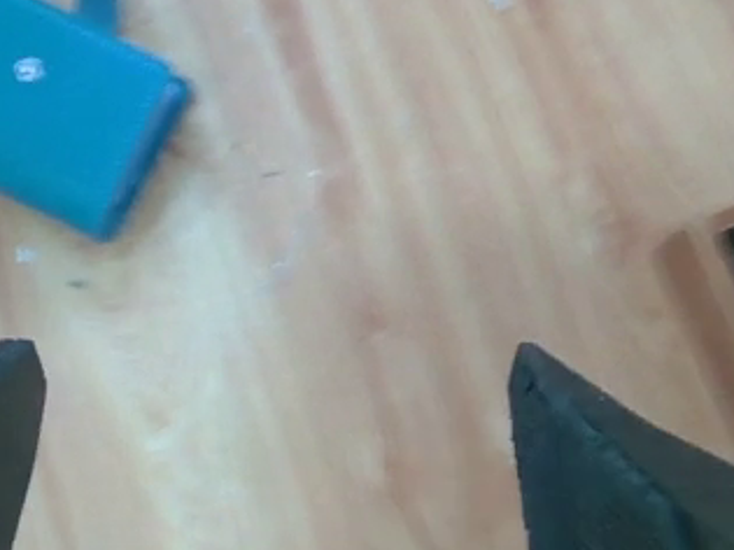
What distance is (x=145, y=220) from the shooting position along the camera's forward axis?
0.395 meters

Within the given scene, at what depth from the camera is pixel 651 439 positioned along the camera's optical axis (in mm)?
109

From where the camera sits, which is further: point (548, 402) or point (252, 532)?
point (252, 532)

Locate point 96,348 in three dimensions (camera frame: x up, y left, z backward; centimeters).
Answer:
(-2.8, 10.5, -38.5)

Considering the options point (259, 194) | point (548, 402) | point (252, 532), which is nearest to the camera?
point (548, 402)

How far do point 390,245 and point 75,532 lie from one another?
16.1 centimetres

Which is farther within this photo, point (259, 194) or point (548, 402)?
point (259, 194)

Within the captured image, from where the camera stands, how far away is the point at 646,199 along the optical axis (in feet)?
1.305

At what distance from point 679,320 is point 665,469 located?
0.987 ft

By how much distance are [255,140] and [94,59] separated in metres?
0.072

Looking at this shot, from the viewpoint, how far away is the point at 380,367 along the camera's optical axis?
38.4cm

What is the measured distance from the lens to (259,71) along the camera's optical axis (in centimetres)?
40.9

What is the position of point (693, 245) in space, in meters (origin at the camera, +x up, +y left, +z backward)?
(0.010, -0.112, -0.352)

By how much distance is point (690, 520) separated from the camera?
0.285 ft

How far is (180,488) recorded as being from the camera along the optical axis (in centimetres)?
37.4

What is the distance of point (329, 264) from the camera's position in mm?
392

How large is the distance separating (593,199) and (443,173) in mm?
59

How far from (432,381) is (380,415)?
23mm

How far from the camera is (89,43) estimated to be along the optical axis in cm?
36.4

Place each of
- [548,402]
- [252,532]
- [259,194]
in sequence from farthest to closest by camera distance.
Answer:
[259,194] → [252,532] → [548,402]

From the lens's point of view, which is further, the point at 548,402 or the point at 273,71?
the point at 273,71

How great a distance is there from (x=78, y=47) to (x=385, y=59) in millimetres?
124

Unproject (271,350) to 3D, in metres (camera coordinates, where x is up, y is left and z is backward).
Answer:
(-0.029, 0.037, -0.385)
